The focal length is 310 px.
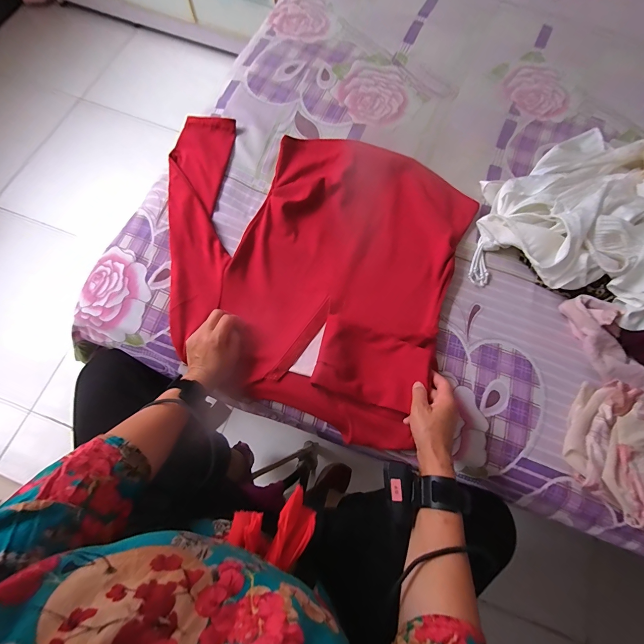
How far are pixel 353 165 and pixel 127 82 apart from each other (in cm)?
155.4

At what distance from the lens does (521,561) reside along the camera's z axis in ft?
3.95

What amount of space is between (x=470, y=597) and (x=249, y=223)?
601mm

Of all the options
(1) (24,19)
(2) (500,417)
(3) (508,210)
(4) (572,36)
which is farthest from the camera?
(1) (24,19)

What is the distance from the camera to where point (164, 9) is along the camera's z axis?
1384 millimetres

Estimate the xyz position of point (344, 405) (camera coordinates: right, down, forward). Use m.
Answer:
(0.036, 0.134, 0.492)

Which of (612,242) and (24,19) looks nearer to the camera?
(612,242)

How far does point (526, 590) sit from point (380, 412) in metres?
1.27

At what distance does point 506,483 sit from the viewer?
491mm

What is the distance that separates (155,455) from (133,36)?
6.600 ft

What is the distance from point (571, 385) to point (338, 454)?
785 millimetres

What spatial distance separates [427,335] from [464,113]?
1.815 feet

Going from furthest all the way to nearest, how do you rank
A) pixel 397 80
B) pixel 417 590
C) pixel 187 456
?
1. pixel 397 80
2. pixel 187 456
3. pixel 417 590

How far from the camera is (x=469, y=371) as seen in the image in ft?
1.74

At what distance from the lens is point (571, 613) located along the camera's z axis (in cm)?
99.6

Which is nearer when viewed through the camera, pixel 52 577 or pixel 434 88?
pixel 52 577

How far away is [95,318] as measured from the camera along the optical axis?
0.52 meters

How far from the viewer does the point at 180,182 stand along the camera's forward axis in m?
0.60

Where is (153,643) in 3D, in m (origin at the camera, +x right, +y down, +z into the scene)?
(-0.108, 0.206, 0.196)

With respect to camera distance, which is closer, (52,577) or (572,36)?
(52,577)

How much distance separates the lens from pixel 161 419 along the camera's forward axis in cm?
40.7

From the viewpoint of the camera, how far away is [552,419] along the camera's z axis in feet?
1.66

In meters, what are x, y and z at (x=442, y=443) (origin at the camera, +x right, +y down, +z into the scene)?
(0.155, 0.157, 0.393)
